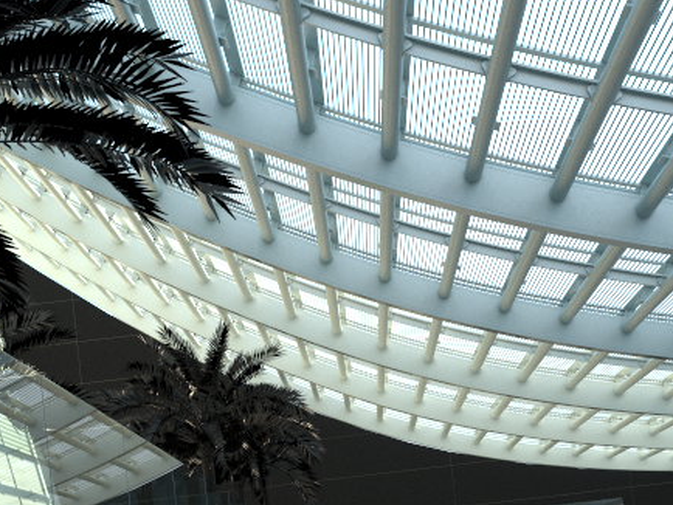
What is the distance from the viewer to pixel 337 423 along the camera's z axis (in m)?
39.6

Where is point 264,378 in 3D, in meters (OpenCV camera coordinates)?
(-2.10, 3.65, 39.40)

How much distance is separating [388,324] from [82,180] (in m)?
6.36

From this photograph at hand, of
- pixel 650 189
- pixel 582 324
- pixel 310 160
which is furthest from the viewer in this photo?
pixel 582 324

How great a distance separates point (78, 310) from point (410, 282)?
21.2 meters

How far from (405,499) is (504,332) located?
18.8m

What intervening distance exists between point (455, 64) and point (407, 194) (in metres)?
3.01

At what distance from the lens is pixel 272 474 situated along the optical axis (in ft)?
129

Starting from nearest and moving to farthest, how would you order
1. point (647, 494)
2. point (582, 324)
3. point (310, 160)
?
point (310, 160)
point (582, 324)
point (647, 494)

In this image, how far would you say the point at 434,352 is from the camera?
26.3 metres

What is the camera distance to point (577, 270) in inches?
720

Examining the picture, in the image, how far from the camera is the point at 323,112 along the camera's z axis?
1568cm

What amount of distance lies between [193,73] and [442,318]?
7.02 metres

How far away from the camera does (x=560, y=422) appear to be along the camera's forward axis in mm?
32827

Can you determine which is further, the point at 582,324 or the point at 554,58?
the point at 582,324

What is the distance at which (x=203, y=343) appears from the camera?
39.7 meters

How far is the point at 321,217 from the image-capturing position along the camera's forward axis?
61.9 ft

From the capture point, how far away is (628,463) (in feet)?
126

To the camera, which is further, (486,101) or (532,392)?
(532,392)

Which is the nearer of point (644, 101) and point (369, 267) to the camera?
point (644, 101)

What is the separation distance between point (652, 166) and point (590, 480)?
25630 mm

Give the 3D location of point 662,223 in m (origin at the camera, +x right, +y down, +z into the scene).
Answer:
(3.57, -0.29, 15.16)

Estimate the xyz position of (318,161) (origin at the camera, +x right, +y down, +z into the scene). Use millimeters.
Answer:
(-198, -965, 15438)
